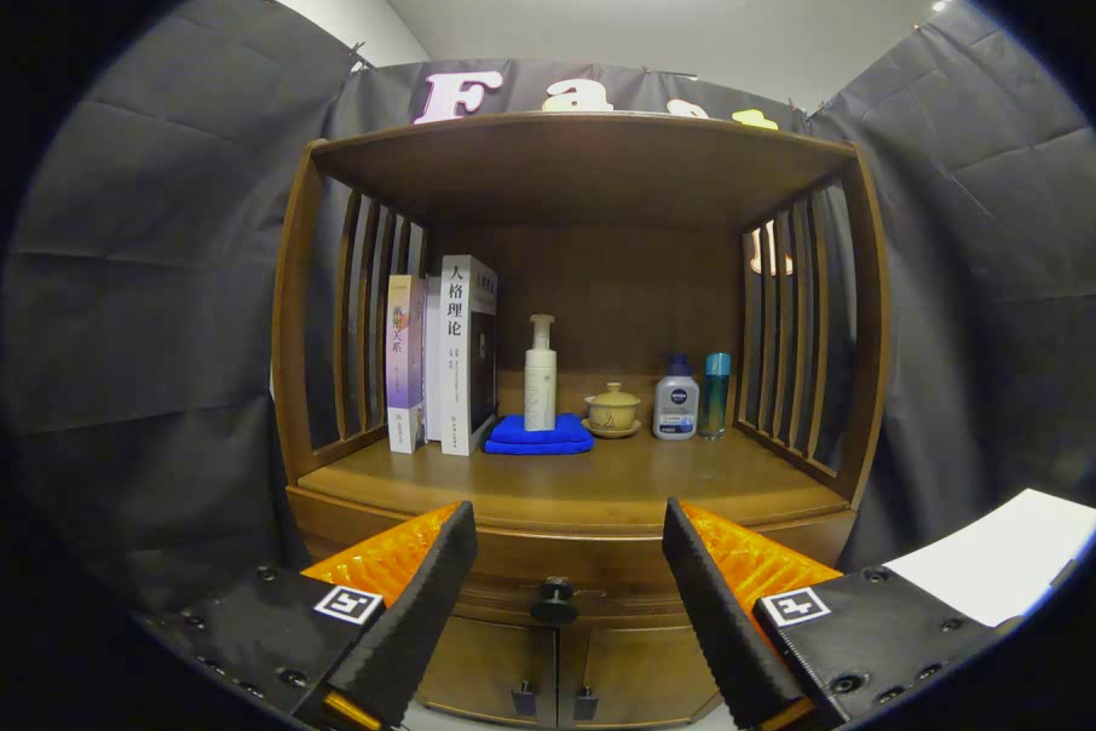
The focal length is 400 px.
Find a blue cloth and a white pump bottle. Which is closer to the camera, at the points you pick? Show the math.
Blue cloth: at (567, 439), depth ≈ 47.3 cm
White pump bottle: at (541, 357), depth ≈ 52.4 cm
Comparison: 47.3 < 52.4
Answer: blue cloth
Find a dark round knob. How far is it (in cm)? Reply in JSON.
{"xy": [552, 609], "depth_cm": 24.2}
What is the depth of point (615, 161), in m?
0.36
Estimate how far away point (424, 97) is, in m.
1.02
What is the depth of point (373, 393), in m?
0.47
